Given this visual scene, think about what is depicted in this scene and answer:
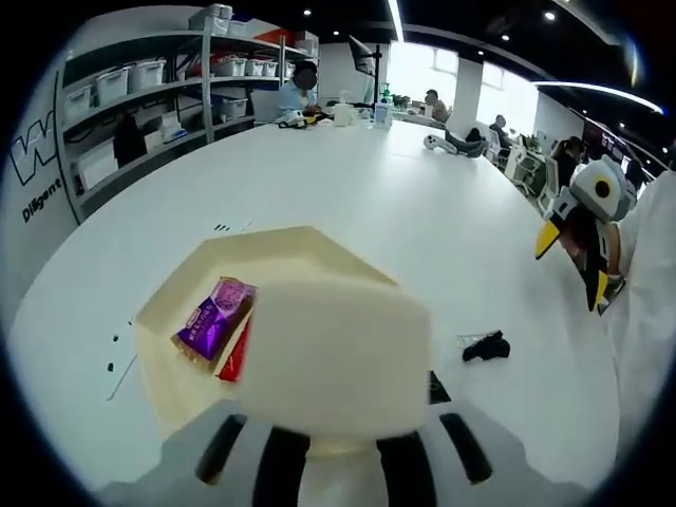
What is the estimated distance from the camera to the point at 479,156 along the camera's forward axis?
699 millimetres

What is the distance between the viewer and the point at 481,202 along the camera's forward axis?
0.382 m

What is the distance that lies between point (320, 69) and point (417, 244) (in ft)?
17.084

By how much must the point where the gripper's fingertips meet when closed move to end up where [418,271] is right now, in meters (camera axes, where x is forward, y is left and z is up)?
(0.099, -0.082, 0.031)

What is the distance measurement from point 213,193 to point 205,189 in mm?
42

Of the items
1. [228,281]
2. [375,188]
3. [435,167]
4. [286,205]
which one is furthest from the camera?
[435,167]

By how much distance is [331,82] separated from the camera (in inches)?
147.16

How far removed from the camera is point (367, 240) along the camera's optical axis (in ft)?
0.854

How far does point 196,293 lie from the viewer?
0.553 feet

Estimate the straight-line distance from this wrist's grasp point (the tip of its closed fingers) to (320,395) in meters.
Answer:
0.071

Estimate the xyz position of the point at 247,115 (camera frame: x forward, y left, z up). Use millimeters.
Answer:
(2174, 1170, 1690)

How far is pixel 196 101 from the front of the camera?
1704mm

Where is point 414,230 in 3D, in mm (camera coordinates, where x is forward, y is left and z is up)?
(282, -94, 30)

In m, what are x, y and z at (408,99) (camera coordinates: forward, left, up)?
(3.087, -1.132, 2.669)

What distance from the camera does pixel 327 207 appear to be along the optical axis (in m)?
0.318

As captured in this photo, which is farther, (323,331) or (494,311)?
(494,311)

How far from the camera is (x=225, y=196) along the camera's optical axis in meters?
0.341

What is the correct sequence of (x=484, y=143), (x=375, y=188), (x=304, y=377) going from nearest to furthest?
(x=304, y=377) < (x=375, y=188) < (x=484, y=143)

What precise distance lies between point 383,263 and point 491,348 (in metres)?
0.138

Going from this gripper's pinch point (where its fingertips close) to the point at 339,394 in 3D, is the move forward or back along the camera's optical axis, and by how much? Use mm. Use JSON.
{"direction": "back", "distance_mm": 70}

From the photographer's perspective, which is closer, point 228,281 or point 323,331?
point 323,331

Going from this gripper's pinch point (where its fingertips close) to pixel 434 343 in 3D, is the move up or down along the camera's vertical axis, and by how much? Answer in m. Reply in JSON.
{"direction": "down", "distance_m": 0.023}

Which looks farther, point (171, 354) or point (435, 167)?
point (435, 167)

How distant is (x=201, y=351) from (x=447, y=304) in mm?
210

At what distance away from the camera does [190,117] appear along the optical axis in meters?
1.715

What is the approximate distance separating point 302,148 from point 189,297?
0.555m

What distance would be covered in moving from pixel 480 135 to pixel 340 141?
5.262 m
